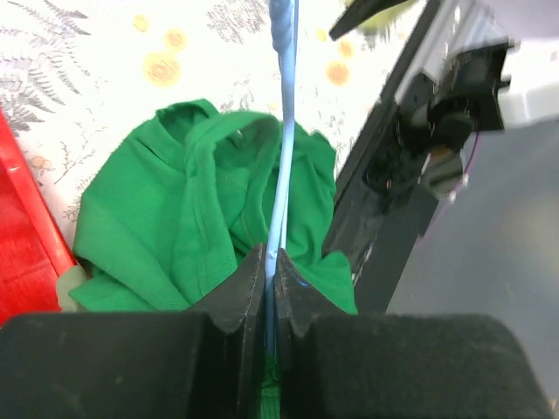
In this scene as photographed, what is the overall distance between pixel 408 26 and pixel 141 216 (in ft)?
1.520

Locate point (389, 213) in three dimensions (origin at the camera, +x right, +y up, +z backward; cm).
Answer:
(14.9, -0.1, -43.8)

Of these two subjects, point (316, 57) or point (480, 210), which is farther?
point (480, 210)

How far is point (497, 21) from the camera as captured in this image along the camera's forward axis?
1.838 feet

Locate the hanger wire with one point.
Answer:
(284, 157)

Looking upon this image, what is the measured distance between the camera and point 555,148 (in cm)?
57.0

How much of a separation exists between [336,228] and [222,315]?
1.138ft

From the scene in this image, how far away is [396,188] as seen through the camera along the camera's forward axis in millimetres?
441

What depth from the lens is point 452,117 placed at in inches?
13.68

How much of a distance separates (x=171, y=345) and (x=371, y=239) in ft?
1.360

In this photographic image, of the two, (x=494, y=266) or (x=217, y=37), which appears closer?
(x=217, y=37)

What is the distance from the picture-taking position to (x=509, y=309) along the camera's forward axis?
1.595ft

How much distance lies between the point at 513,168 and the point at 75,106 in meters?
0.605

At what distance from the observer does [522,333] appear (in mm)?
487

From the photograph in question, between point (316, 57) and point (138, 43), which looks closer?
point (138, 43)

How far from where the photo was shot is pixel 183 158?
0.313 meters

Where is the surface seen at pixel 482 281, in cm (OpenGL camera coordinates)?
(29.5, -9.7, -47.6)

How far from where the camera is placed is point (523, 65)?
31.3 cm
